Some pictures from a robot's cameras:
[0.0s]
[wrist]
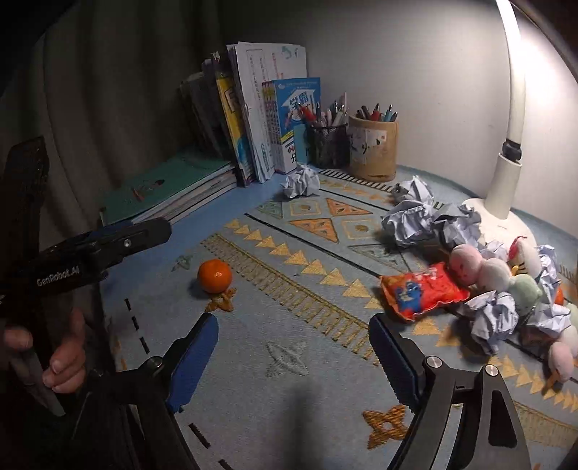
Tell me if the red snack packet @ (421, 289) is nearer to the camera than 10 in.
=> yep
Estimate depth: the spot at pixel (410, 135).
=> I'd say 13.8 in.
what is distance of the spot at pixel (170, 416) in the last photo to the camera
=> Estimated at 1.8 in.
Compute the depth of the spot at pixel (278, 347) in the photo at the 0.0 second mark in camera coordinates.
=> About 7.2 in.
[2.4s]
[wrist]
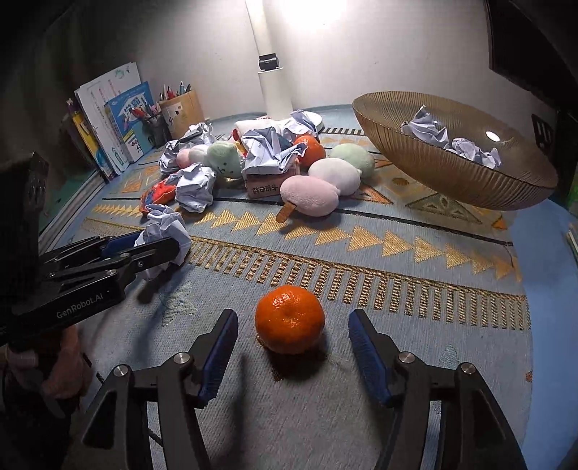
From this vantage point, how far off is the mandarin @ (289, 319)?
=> Roughly 4.2 in from the viewpoint.
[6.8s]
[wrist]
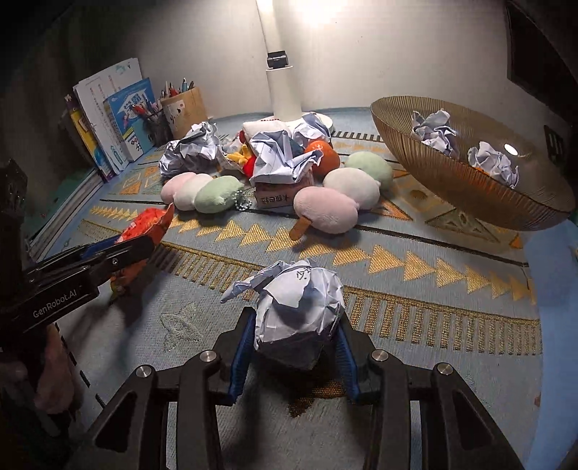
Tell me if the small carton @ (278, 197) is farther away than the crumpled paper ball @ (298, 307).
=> yep
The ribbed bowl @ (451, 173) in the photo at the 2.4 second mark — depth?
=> The depth is 4.9 in.
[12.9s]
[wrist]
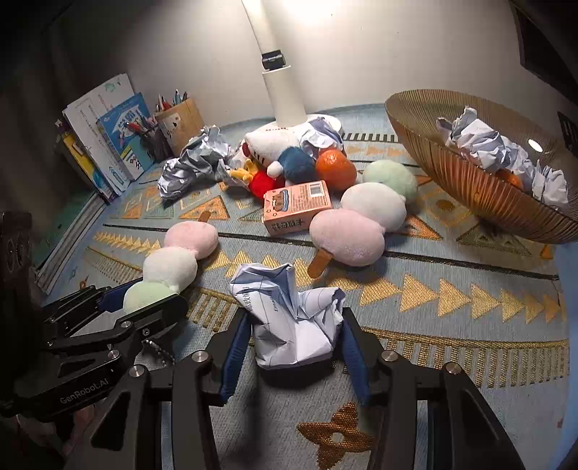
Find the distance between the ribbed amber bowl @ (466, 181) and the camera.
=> Close to 4.0 in.
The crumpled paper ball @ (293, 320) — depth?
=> Its depth is about 4.3 in.
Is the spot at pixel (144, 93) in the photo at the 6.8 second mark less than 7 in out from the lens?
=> nope
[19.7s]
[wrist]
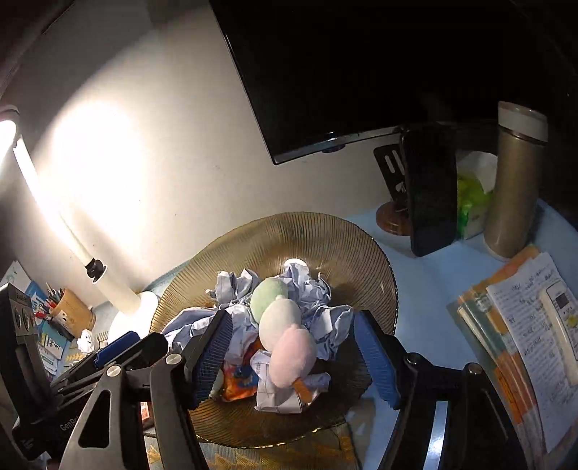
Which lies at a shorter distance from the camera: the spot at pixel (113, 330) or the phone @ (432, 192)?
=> Going with the phone @ (432, 192).
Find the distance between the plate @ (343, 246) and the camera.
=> About 9.7 in.
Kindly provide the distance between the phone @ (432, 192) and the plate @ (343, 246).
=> roughly 5.1 in
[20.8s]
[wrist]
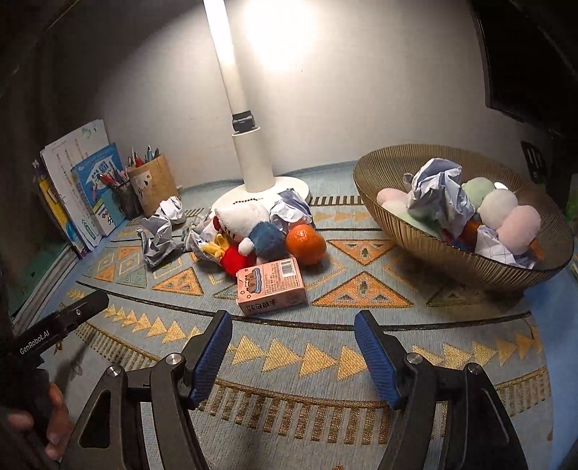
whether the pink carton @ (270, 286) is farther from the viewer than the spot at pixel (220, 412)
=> yep
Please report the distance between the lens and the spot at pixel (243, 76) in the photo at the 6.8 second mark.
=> Around 13.7 in.
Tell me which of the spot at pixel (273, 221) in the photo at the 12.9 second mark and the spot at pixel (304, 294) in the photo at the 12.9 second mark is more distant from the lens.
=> Farther: the spot at pixel (273, 221) in the photo at the 12.9 second mark
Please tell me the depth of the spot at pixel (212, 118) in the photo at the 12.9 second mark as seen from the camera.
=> 16.4 in, roughly.
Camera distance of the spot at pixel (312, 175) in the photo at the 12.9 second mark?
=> 7.9 in from the camera.
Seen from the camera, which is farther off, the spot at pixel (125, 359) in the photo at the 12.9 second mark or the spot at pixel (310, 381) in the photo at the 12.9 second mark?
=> the spot at pixel (310, 381) in the photo at the 12.9 second mark
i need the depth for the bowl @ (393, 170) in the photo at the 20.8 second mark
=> I'd estimate 10.4 in.
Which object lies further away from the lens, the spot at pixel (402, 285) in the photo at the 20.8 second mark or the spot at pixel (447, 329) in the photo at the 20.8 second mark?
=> The spot at pixel (402, 285) in the photo at the 20.8 second mark.
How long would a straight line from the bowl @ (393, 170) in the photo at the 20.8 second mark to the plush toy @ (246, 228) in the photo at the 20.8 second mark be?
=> I'd say 8.2 in.
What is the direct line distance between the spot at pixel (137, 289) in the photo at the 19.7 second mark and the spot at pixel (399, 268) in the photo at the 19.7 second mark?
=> Approximately 19.8 in.
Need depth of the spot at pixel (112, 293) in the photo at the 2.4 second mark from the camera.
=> Close to 3.7 in.
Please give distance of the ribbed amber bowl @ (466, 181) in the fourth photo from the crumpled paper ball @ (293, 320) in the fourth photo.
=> Around 5.3 in, point to point.
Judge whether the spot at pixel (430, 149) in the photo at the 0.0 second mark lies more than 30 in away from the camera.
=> nope
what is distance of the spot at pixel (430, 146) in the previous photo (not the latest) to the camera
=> Somewhere near 7.4 in.
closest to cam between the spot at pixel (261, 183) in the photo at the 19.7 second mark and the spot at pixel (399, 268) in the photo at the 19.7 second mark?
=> The spot at pixel (399, 268) in the photo at the 19.7 second mark, I think.
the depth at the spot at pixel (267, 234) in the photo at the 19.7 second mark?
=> Estimated at 12.1 in.
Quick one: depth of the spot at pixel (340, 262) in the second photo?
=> Roughly 6.4 in.
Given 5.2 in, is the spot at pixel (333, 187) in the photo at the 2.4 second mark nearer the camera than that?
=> nope
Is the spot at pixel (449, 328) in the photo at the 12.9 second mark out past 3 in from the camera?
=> yep
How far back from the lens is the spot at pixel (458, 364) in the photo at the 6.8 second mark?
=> Estimated at 3.8 in.
